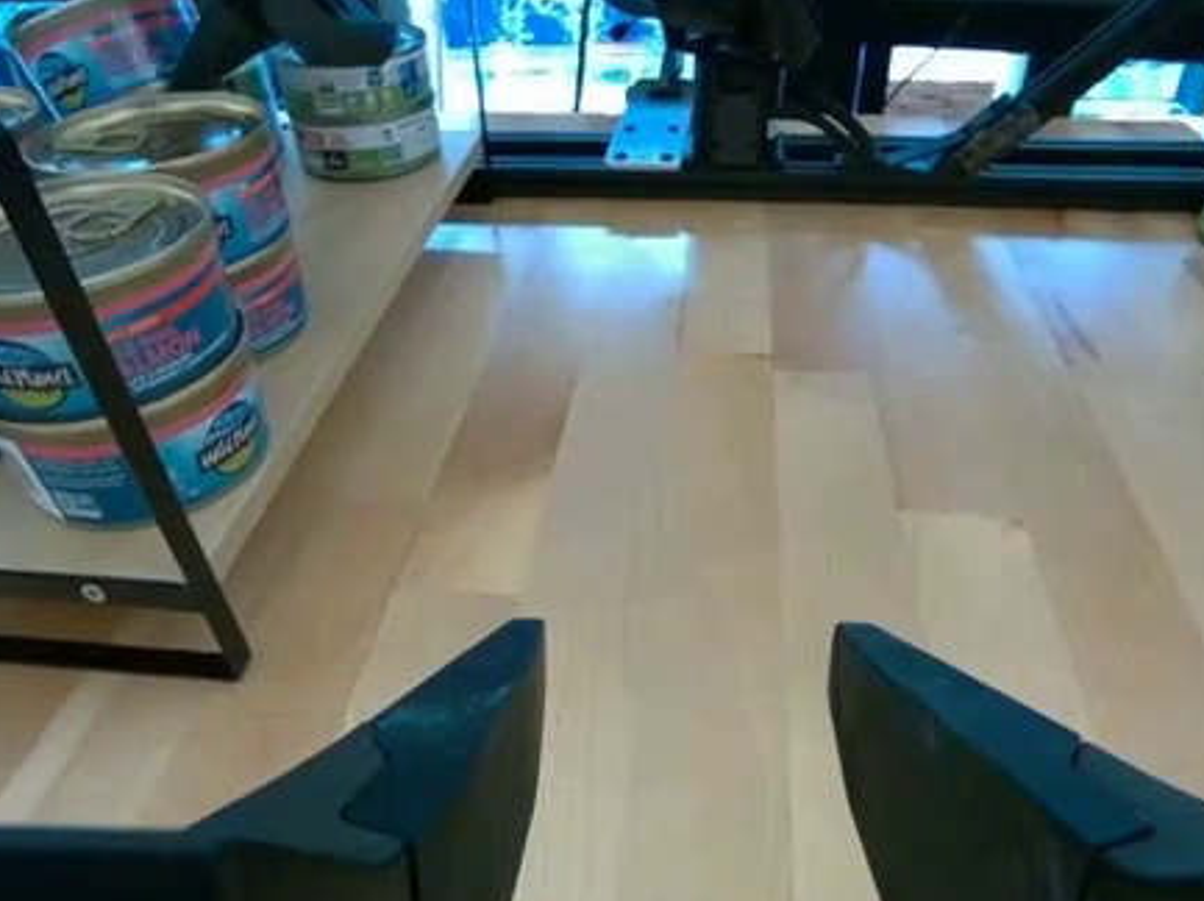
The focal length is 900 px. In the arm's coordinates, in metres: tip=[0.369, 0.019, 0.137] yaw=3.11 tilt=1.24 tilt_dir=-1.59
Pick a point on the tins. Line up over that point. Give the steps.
Tins: at (171, 318)
Going straight down, the gripper lands: below the image
Offset right in the image ≈ -0.139 m
Offset up in the image ≈ 0.163 m
Image right, in the arm's axes = (cos(yaw), sin(yaw)) = (cos(3.11), sin(3.11)) = (-1.000, 0.032)
Image up, in the arm's axes = (-sin(yaw), cos(yaw)) = (-0.032, -1.000)
Move = offset right × image right + offset up × image up = -0.139 × (-1.000, 0.032) + 0.163 × (-0.032, -1.000) = (0.134, -0.167) m
Target = tip + move = (0.369, 0.019) + (0.134, -0.167) = (0.503, -0.148) m
Length of the move = √(0.134² + (-0.167)²) = 0.214 m
Already lined up (within 0.02 m)? 0.214 ≥ 0.02, so no
